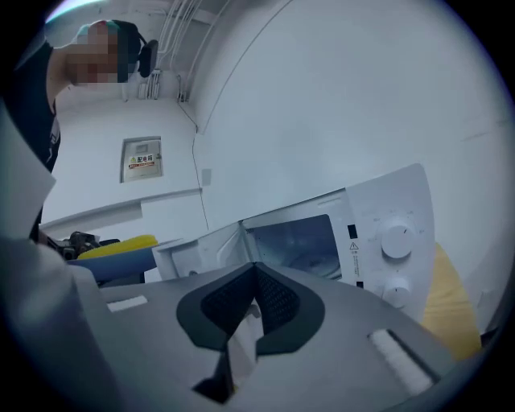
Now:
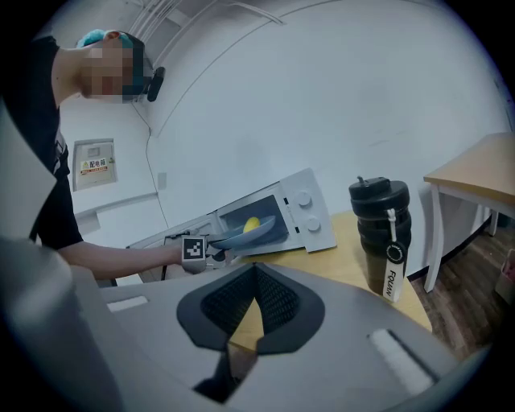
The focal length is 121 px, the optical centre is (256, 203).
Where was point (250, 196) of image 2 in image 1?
[291, 209]
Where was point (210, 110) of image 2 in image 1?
[249, 99]
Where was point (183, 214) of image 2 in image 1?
[223, 212]
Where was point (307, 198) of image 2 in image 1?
[410, 241]
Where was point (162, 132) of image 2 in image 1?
[206, 129]
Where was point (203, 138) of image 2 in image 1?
[244, 130]
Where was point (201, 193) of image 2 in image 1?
[241, 193]
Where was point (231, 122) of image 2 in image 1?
[273, 108]
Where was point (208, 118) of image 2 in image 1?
[247, 108]
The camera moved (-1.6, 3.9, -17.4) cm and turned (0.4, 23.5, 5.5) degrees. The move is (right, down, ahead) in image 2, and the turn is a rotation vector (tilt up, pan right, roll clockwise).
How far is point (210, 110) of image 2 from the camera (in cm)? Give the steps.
Same point in image 1: (249, 99)
Lens distortion: too large to triangulate
Depth by eye ≈ 72.6 cm
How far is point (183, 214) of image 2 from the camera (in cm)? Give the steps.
Same point in image 1: (223, 212)
Lens distortion: too large to triangulate
Depth by eye ≈ 114.8 cm
